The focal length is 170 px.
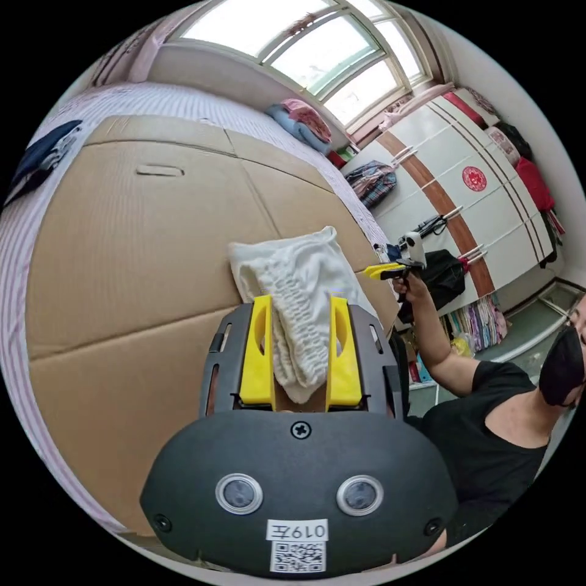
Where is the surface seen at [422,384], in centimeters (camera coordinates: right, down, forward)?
(209.4, 142.9, 215.0)

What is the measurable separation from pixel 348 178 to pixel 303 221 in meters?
2.597

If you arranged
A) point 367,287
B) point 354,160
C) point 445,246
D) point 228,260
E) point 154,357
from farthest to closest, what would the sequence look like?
1. point 354,160
2. point 445,246
3. point 367,287
4. point 228,260
5. point 154,357

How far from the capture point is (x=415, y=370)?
88.88 inches

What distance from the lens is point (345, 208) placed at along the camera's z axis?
1124 mm

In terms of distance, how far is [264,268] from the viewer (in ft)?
1.046

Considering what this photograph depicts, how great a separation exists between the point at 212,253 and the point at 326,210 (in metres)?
0.717

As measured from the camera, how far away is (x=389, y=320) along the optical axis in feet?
2.621

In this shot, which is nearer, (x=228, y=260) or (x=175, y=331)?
(x=175, y=331)

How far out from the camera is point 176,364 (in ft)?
0.684

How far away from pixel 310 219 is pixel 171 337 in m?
0.642

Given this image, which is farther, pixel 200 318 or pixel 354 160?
pixel 354 160

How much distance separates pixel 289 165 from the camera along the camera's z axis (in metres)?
0.834

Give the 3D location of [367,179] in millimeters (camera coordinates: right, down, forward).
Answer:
(1124, -1845, 2184)

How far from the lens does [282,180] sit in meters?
0.681

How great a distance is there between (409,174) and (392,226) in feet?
3.056

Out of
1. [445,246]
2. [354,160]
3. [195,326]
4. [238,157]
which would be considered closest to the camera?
[195,326]

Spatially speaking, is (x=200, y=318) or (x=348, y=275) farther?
(x=348, y=275)

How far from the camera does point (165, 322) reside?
0.219 metres

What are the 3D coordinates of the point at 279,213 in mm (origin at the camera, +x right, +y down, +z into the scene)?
(-55, -282, 542)

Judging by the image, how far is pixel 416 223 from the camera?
6.960ft

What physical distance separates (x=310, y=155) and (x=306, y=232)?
141.2 cm

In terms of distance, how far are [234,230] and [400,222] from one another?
2835mm
